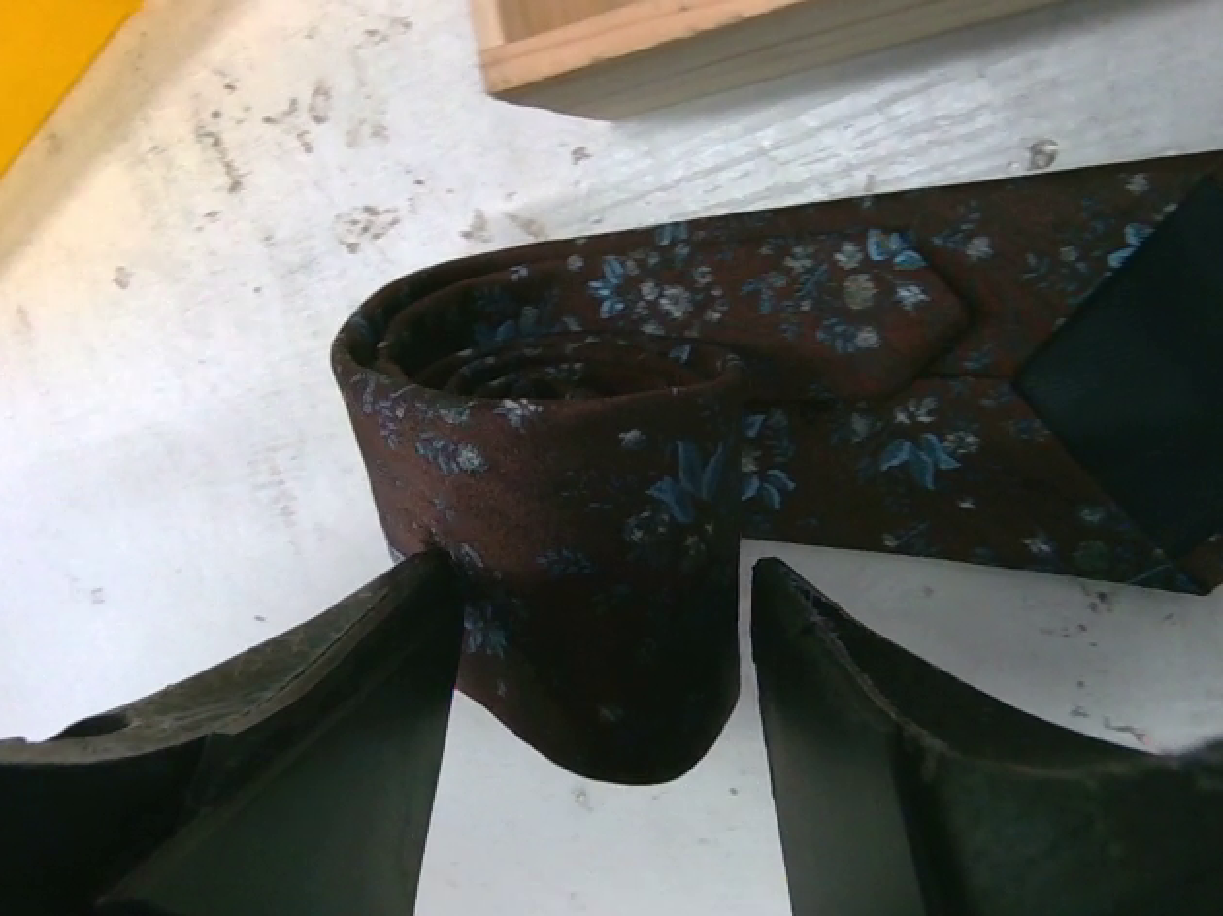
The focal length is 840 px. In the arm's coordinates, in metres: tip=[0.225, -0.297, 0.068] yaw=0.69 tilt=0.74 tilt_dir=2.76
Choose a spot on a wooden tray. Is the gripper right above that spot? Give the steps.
Wooden tray: at (606, 59)
Spot straight below the gripper: (599, 571)
Offset right in the picture ≈ -0.001 m
Offset up in the picture ≈ 0.084 m
Picture right, in the arm's axes = (cos(yaw), sin(yaw)) = (cos(0.69), sin(0.69)) = (0.771, 0.637)
Picture up, in the arm's axes = (-sin(yaw), cos(yaw)) = (-0.637, 0.771)
Move = offset right × picture right + offset up × picture up = -0.001 × (0.771, 0.637) + 0.084 × (-0.637, 0.771) = (-0.054, 0.064) m
Target = tip + move = (0.225, -0.297) + (-0.054, 0.064) = (0.171, -0.233) m
Length of the move = √((-0.054)² + 0.064²) = 0.084 m
Lined up (within 0.02 m)? 0.084 ≥ 0.02, so no
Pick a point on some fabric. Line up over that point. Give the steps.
Fabric: at (1076, 373)
Spot straight below the gripper: (599, 571)
Offset right in the picture ≈ 0.073 m
Offset up in the picture ≈ 0.035 m
Picture right, in the arm's axes = (cos(yaw), sin(yaw)) = (cos(0.69), sin(0.69)) = (0.771, 0.637)
Picture up, in the arm's axes = (-sin(yaw), cos(yaw)) = (-0.637, 0.771)
Move = offset right × picture right + offset up × picture up = 0.073 × (0.771, 0.637) + 0.035 × (-0.637, 0.771) = (0.034, 0.073) m
Target = tip + move = (0.225, -0.297) + (0.034, 0.073) = (0.259, -0.224) m
Length of the move = √(0.034² + 0.073²) = 0.081 m
Lined up already (within 0.02 m)? 0.081 ≥ 0.02, so no
